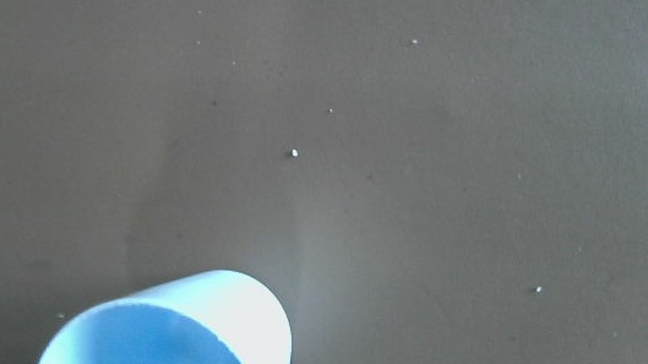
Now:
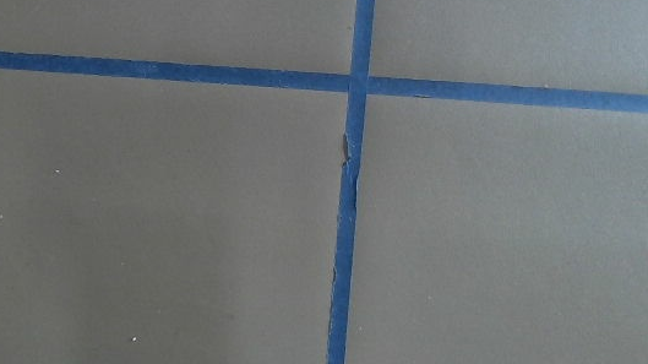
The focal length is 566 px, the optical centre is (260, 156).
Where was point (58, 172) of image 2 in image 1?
[414, 42]
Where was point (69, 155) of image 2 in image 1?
[431, 16]
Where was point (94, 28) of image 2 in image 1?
out of view
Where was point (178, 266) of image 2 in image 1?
[608, 178]
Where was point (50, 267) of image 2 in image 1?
[403, 182]
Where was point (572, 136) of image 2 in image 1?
out of view
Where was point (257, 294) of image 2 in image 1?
out of view
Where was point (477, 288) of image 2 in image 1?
out of view
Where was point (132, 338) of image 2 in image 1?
[531, 288]
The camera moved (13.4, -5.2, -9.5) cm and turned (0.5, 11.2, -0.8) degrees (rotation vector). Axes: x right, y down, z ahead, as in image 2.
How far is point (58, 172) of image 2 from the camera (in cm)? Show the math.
Match in image 1: (414, 42)
Lens distortion: small
Without the rotation = (414, 42) rotated by (-0.5, -11.2, 0.8) degrees = (301, 52)
Shift in x = 301 − 58 = 243 px
Pixels from centre = 301 − 260 = 41 px
Depth = (focal length × move right − pixels from centre × move ahead) / shift = (566 × 13.4 − 41 × (-9.5)) / 243 = (7584.4 − (-389.5)) / 243 = 7973.9 / 243 = 32.8 cm
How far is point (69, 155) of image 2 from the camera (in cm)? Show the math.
Match in image 1: (431, 16)
Lens distortion: small
Without the rotation = (431, 16) rotated by (-0.5, -11.2, 0.8) degrees = (317, 28)
Shift in x = 317 − 69 = 248 px
Pixels from centre = 317 − 260 = 57 px
Depth = (focal length × move right − pixels from centre × move ahead) / shift = (566 × 13.4 − 57 × (-9.5)) / 248 = (7584.4 − (-541.5)) / 248 = 8125.9 / 248 = 32.8 cm
